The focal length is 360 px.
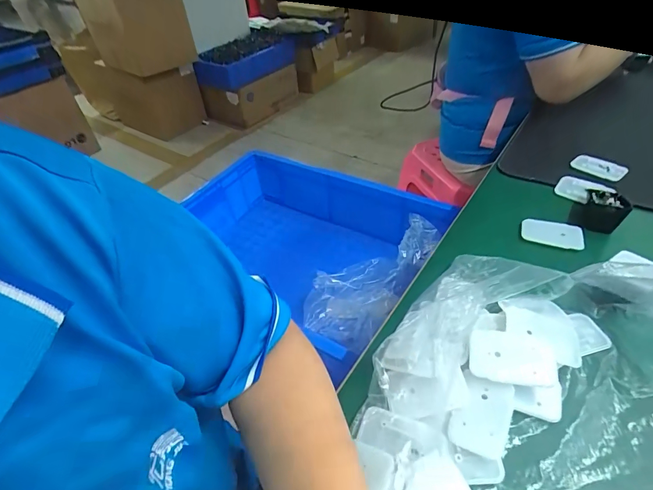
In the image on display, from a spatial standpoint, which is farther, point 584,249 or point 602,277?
point 584,249

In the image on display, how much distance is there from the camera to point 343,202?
0.860m

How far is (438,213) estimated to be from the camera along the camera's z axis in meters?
0.726

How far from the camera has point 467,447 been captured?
29.0 centimetres

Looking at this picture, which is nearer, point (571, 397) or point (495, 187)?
point (571, 397)

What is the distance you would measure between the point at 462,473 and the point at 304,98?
248.8 centimetres

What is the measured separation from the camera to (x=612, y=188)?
20.10 inches

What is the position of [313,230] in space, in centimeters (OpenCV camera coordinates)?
(-3.2, -3.8, 93.7)

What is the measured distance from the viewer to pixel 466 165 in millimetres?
863

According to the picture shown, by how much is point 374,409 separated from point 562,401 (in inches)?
6.42

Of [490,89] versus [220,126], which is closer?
[490,89]

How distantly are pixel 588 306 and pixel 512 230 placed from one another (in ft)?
0.416

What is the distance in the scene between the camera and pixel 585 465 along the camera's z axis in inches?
11.01

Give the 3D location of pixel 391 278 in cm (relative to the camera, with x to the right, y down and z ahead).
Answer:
(10.2, 5.2, 56.7)

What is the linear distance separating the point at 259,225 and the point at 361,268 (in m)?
0.365

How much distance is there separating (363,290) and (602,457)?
41.2 centimetres

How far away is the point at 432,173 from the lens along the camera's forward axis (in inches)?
40.11

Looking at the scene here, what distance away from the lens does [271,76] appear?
200.7 centimetres

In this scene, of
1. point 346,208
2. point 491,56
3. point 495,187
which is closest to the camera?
point 495,187

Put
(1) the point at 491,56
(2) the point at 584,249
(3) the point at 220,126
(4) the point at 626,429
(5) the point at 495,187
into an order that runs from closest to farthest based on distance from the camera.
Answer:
(4) the point at 626,429 < (2) the point at 584,249 < (5) the point at 495,187 < (1) the point at 491,56 < (3) the point at 220,126

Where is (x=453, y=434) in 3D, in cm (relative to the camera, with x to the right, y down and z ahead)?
(10.3, 15.5, 29.6)

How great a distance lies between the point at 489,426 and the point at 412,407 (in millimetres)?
62

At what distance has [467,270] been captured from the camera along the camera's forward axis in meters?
0.381
